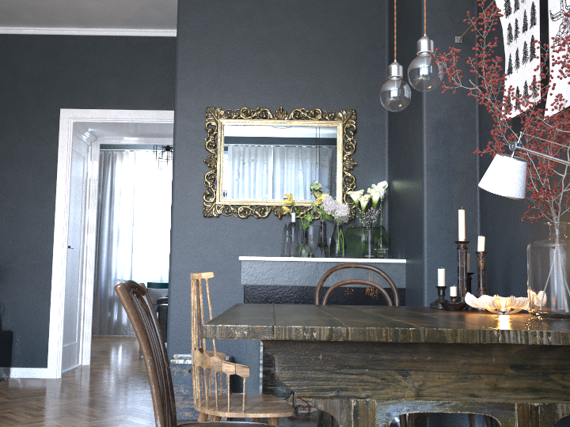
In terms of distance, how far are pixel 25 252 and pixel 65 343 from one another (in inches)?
36.0

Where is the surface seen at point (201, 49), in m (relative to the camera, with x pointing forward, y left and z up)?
(4.93, 0.59, 1.16)

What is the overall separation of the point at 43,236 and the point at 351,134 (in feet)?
9.26

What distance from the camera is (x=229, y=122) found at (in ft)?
15.9

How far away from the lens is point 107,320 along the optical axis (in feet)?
33.9

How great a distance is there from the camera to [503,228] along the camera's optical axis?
3374 mm

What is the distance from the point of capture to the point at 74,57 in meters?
6.07

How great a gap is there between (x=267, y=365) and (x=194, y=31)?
2380 millimetres

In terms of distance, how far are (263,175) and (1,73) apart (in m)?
2.78

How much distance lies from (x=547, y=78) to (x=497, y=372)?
1591mm

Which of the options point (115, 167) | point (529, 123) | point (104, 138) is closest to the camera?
point (529, 123)

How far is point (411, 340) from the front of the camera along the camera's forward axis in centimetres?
152

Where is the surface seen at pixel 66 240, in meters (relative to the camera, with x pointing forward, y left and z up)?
(5.90, 1.85, -0.23)

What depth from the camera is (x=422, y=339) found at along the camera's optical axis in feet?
4.99

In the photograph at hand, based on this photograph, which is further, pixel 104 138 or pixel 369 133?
pixel 104 138

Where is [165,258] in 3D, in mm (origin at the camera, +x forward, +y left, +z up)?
(10430, 1777, -678)

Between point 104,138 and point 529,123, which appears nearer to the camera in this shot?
point 529,123

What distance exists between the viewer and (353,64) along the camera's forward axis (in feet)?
16.2

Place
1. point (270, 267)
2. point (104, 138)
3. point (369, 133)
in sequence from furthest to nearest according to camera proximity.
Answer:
point (104, 138) > point (369, 133) > point (270, 267)

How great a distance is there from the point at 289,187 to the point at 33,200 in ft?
8.01

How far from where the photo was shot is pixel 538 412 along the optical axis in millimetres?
1686

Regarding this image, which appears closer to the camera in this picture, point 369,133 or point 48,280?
point 369,133

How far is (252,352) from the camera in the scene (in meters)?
4.19
